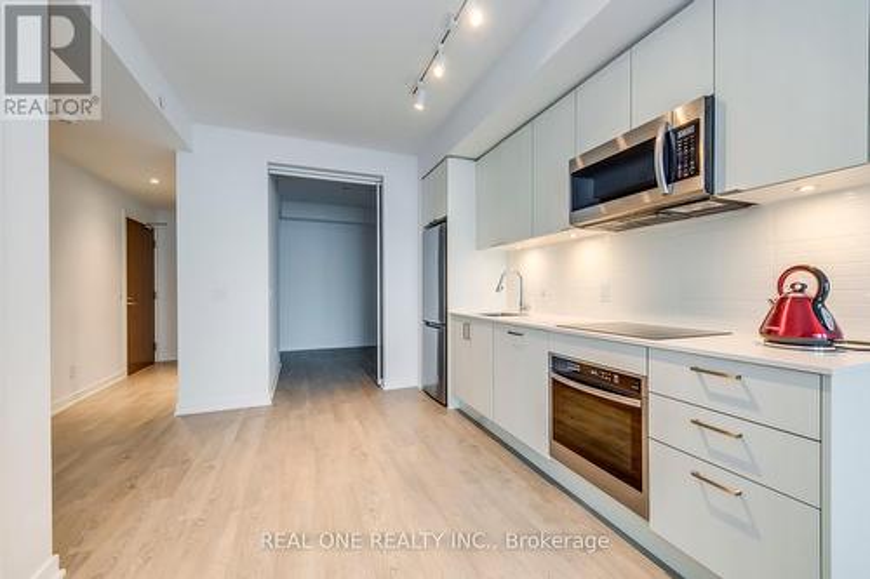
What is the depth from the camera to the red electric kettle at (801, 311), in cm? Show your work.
Edge pixels: (758, 332), (842, 332)
Real span across the view ~ 29.4 cm
Apparent span = 842 - 758 = 84 px
Focal length ~ 380 px
Distance = focal length * real span / apparent span = 380 * 29.4 / 84 = 133.0 cm
